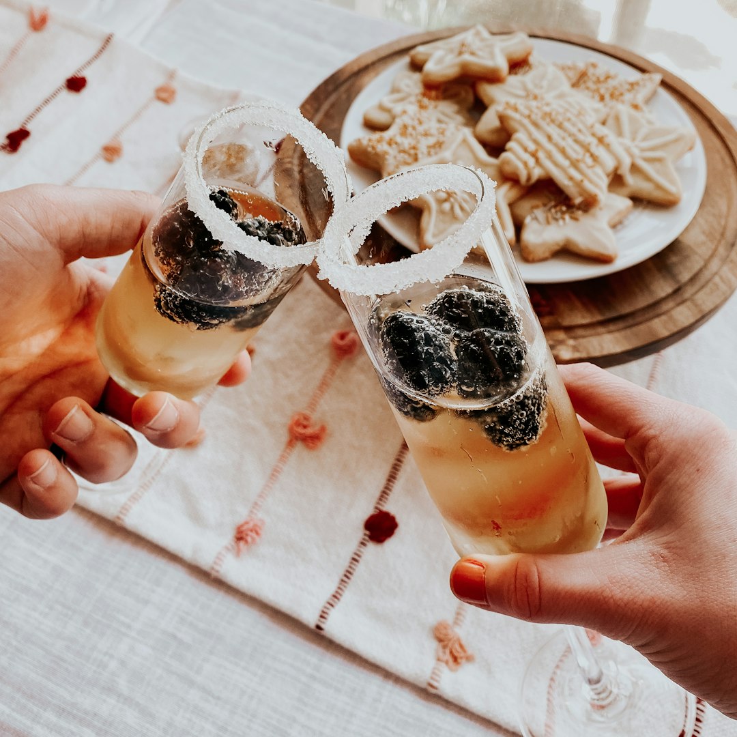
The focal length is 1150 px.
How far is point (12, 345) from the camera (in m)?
0.58
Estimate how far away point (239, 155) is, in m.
0.49
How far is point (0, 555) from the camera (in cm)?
59.7
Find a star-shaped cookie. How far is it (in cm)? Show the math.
Position in the image: (561, 148)
Edge pixels: (499, 119), (626, 168)
Size in the image = √((626 - 499)² + (168 - 119)²) = 136 px
Physical size ≈ 7.7 cm
Depth = focal length · physical size / size in the image = 1150 · 7.7 / 136 = 65.1 cm
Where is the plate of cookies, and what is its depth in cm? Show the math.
Position in the image: (534, 147)
Edge pixels: (351, 102), (702, 194)
Size in the image = √((702 - 351)² + (194 - 102)²) = 363 px
Physical size ≈ 21.0 cm
Depth = focal length · physical size / size in the image = 1150 · 21.0 / 363 = 66.5 cm
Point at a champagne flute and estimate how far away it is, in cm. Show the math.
Position in the image: (218, 254)
Edge pixels: (82, 486), (300, 115)
Size in the image = √((300 - 82)² + (486 - 115)²) = 430 px
Physical size ≈ 18.2 cm
Depth = focal length · physical size / size in the image = 1150 · 18.2 / 430 = 48.7 cm
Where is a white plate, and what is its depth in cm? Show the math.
Position in the image: (561, 265)
Edge pixels: (340, 136), (697, 206)
Size in the image = √((697 - 340)² + (206 - 136)²) = 364 px
Physical size ≈ 20.6 cm
Depth = focal length · physical size / size in the image = 1150 · 20.6 / 364 = 65.1 cm
